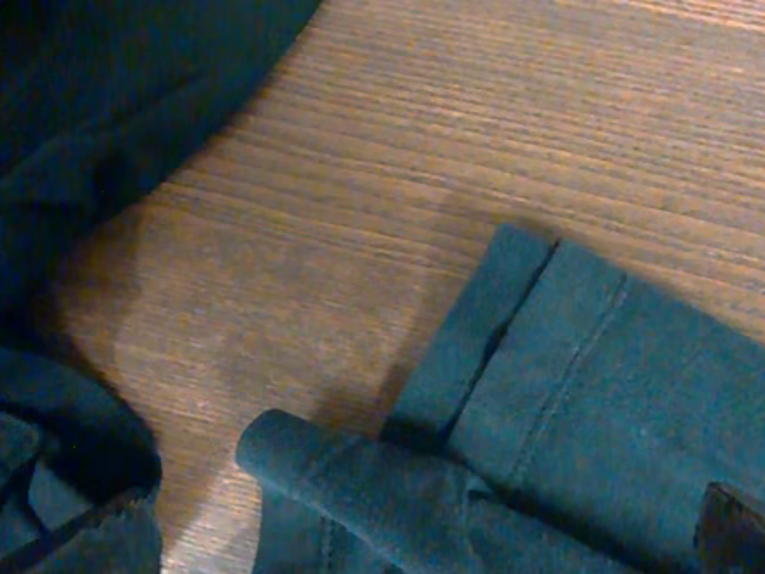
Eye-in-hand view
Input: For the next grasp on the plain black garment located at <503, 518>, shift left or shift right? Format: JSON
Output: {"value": "right"}
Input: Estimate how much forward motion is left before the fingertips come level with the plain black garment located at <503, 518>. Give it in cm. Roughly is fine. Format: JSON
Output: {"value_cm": 4}
